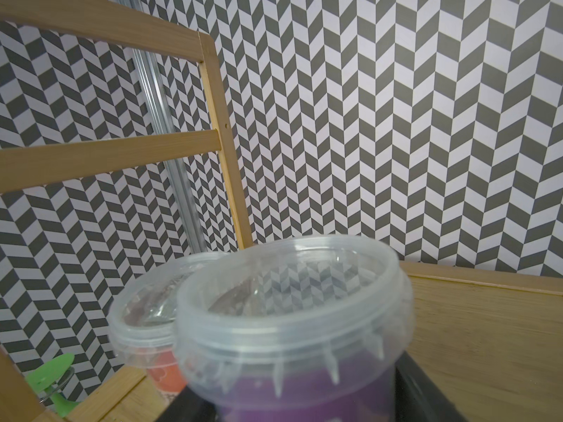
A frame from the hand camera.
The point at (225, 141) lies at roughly 11 in from the camera.
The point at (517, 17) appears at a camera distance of 10 in.
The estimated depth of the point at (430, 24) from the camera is 12 in.
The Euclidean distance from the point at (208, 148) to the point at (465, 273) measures 11 in.
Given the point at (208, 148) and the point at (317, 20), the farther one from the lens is the point at (317, 20).
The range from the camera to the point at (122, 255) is 21 in.
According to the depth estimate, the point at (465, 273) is 8 in from the camera.
